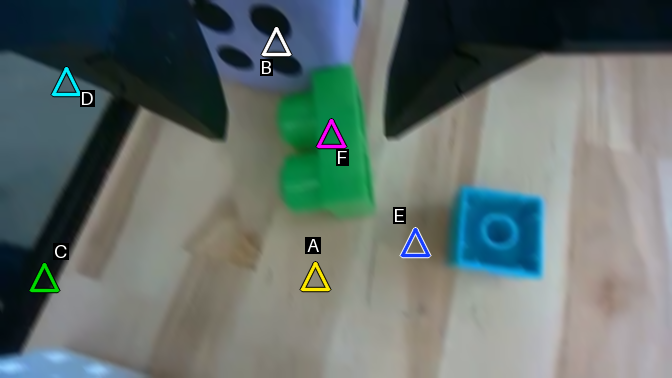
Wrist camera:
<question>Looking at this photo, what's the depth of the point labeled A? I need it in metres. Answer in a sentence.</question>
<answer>I'd say 0.155 m.</answer>
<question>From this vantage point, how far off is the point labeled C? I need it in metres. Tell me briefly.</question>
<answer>0.165 m or so.</answer>
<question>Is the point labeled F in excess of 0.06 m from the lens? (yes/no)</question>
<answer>Yes</answer>
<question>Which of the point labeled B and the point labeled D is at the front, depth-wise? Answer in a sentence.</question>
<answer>The closer one is the point labeled B.</answer>
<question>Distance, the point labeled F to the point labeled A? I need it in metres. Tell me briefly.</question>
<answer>roughly 0.065 m</answer>
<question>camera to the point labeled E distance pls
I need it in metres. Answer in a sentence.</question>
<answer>It's roughly 0.156 m from the lens.</answer>
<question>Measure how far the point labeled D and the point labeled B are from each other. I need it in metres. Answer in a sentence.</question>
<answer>I get 0.147 m.</answer>
